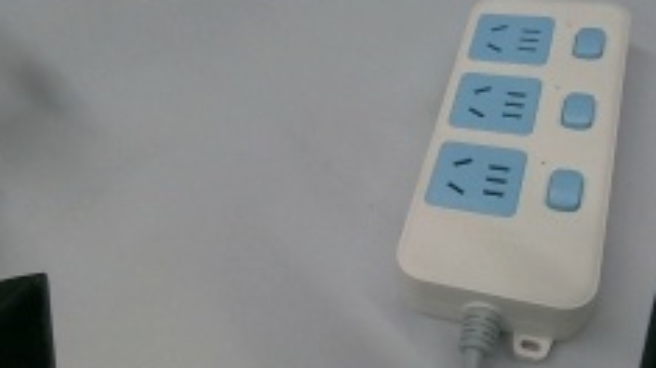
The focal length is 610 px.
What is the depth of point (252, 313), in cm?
25.8
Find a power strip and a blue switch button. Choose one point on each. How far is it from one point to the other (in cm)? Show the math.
Power strip: at (506, 221), depth ~ 22.0 cm
Blue switch button: at (562, 199), depth ~ 21.8 cm
Offset across the image ~ 2.1 cm
Depth offset = 22.0 - 21.8 = 0.2 cm
Straight-line distance = sqrt(offset across the image**2 + depth offset**2) = sqrt(2.1**2 + 0.2**2) = 2.1 cm
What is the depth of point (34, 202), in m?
0.326
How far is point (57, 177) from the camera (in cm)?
33.3
